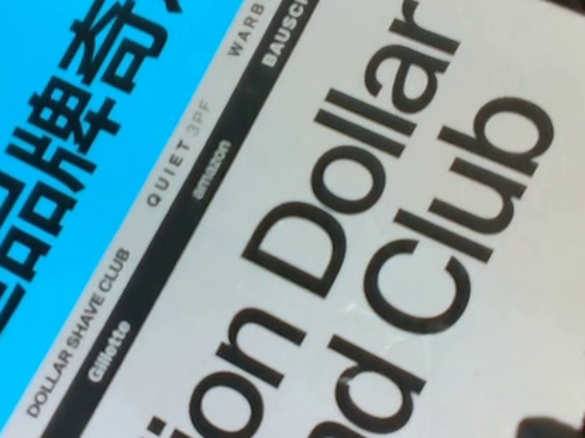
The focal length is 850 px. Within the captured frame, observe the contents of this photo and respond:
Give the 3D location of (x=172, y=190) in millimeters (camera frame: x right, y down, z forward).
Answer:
(-29, -7, 206)

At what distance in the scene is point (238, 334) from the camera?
0.637 feet

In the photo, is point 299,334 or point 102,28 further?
point 102,28

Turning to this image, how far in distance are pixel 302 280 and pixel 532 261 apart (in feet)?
0.164

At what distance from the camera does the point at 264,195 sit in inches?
7.96

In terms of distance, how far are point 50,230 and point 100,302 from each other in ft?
0.076

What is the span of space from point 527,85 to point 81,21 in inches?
4.41

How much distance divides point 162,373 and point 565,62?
0.115m

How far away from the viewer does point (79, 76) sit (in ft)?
0.714

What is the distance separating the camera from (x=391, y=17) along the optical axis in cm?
20.9

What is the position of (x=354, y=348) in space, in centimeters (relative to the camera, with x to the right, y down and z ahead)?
(1.4, 2.9, 19.0)

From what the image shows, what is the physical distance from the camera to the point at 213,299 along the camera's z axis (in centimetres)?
19.7

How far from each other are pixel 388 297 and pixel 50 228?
0.276 feet

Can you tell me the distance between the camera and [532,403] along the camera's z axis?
0.181 m

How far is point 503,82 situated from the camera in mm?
201

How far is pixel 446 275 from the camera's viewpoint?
19.1 cm

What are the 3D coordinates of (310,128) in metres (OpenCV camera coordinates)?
(0.004, -0.021, 0.205)

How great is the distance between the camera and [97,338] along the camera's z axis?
0.650 feet
